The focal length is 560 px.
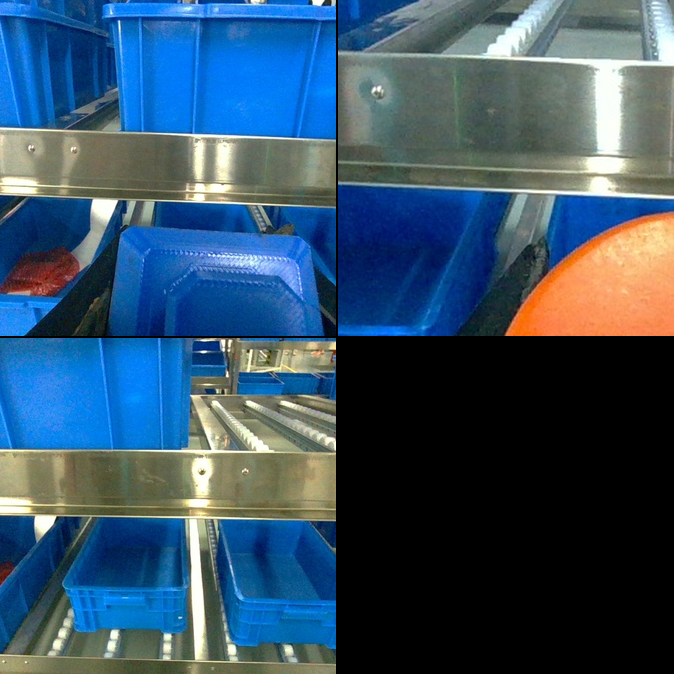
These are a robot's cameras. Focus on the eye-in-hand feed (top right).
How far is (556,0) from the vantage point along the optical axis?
0.751m

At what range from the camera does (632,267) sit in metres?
0.064

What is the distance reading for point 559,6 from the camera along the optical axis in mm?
743

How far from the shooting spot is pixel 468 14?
63.6 cm

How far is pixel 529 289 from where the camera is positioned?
0.259 ft

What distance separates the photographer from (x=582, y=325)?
0.064m

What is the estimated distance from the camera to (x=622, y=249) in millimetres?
65

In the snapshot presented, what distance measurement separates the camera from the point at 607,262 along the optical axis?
0.065 m
